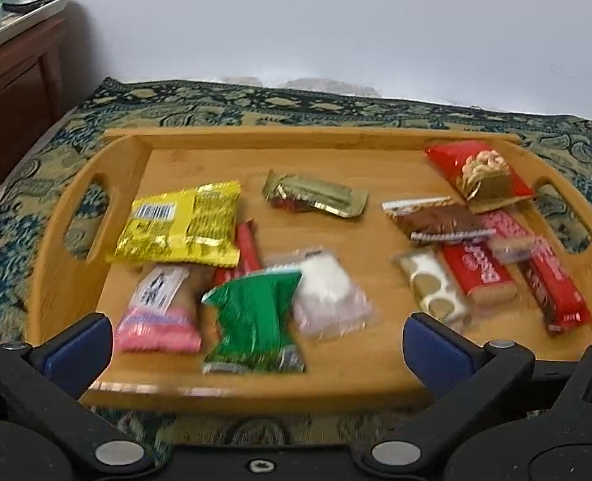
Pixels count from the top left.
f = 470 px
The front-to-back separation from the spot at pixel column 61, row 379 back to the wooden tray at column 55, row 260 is 14.5 centimetres.
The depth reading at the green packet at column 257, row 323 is 21.6 centimetres.
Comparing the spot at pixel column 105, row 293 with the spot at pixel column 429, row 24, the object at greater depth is the spot at pixel column 429, row 24.
